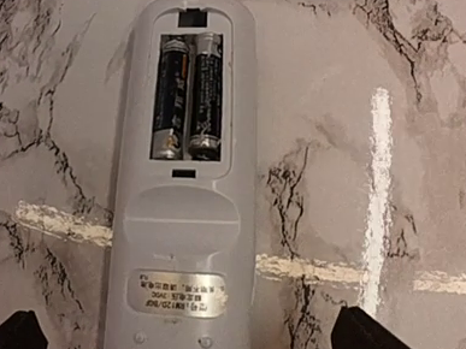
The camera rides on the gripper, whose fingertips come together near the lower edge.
**What is the current distance between the fingertips and the silver label at 155,291? Answer in a sentence.**
The silver label at 155,291 is located 1.7cm from the end effector's fingertips.

